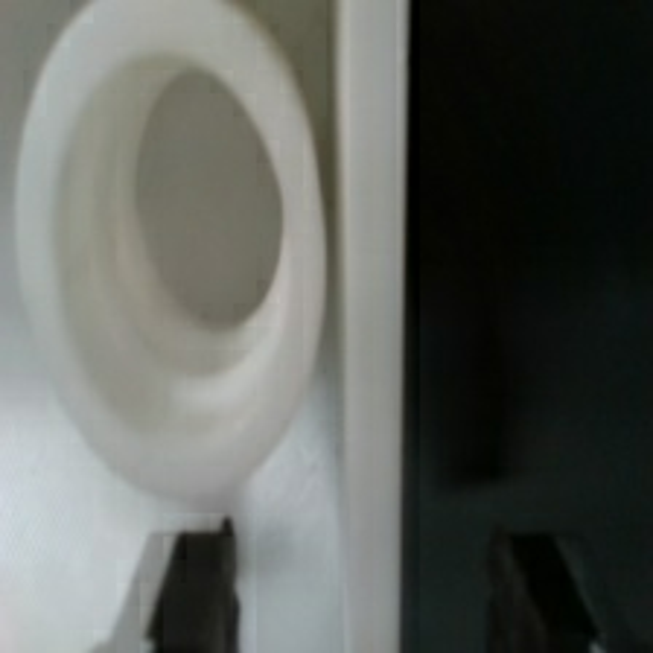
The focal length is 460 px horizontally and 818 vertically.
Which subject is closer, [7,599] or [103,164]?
[103,164]

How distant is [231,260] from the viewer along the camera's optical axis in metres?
0.077

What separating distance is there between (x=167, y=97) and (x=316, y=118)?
23 mm

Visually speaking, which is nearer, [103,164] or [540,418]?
[103,164]

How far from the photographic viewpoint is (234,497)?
0.289ft

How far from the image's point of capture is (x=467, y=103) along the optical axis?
0.078 m

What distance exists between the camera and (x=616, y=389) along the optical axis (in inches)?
3.54

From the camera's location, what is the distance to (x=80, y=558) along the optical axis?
88mm

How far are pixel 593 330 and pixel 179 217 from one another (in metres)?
0.076

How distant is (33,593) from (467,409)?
8.6cm

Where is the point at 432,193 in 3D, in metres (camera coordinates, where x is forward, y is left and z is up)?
(0.080, -0.018, 0.012)

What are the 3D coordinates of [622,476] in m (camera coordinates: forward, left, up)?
(0.094, -0.059, -0.018)

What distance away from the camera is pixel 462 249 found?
82 millimetres

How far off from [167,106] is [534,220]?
0.063 m

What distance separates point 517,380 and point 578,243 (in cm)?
1.8

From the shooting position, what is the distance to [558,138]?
8.0cm

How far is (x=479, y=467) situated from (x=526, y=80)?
42 mm

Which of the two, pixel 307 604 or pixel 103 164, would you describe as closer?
pixel 103 164

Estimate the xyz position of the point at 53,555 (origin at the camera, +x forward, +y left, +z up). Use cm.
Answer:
(8.7, 5.2, -2.5)

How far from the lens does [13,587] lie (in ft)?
0.289

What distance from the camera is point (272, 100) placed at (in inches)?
2.29
